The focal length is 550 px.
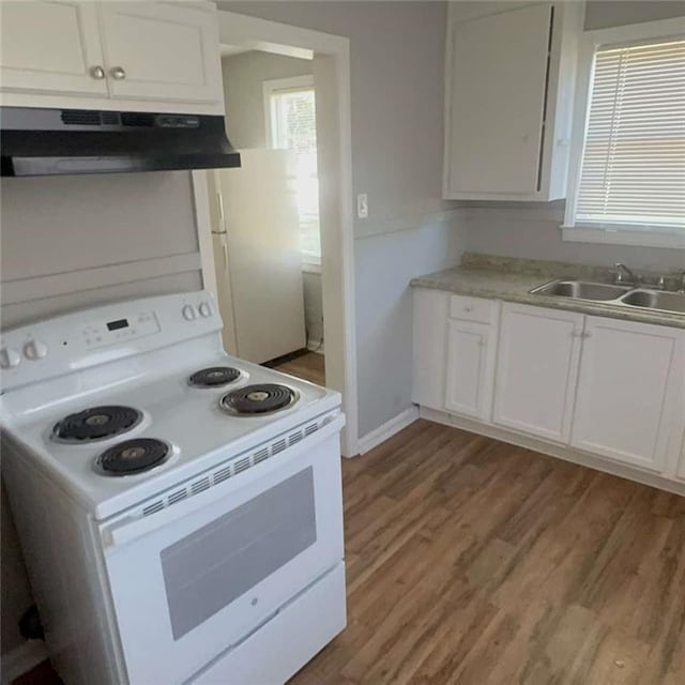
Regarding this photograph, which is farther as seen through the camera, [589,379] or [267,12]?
[589,379]

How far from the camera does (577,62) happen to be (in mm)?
2822

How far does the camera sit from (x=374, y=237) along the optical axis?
2.83 metres

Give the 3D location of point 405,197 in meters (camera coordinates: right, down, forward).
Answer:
(0.34, -0.79, 2.99)

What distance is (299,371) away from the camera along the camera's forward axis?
13.8 feet

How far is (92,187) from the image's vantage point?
5.58 feet

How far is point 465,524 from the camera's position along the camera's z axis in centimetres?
246

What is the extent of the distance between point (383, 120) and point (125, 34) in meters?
1.54

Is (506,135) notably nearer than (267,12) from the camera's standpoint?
No

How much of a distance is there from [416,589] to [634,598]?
0.79m

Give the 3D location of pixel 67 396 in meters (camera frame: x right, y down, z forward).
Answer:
(-0.81, 0.16, 1.63)

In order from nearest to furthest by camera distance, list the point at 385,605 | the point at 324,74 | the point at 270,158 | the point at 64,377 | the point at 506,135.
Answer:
the point at 64,377 → the point at 385,605 → the point at 324,74 → the point at 506,135 → the point at 270,158

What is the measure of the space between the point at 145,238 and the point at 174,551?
1054 millimetres

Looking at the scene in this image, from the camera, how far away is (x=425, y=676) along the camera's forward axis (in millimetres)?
1748

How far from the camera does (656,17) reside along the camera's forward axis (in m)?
2.60

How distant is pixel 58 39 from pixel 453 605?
2129 mm

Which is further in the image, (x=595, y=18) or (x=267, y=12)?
(x=595, y=18)

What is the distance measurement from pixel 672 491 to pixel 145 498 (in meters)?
2.49

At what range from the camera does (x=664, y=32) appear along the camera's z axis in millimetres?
2582

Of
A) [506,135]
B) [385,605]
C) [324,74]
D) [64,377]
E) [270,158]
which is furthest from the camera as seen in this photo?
[270,158]

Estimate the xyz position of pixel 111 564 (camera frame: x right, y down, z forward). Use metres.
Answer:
(-0.50, 0.48, 1.19)

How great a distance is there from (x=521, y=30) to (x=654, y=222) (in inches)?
46.5

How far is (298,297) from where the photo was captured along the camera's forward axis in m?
4.42
